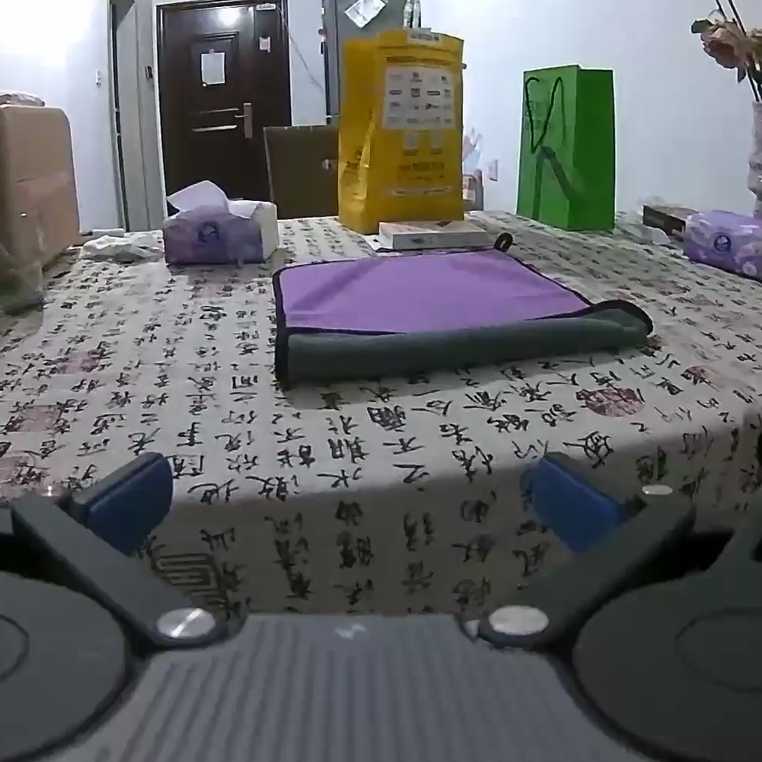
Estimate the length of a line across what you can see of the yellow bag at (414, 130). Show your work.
Actual size ≈ 19.3 cm
Edges: (338, 131), (462, 130)
Size in the image = √((462 − 338)² + (131 − 130)²) = 124 px
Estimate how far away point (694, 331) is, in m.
0.440
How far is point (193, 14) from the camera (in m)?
4.370
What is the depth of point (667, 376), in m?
0.362
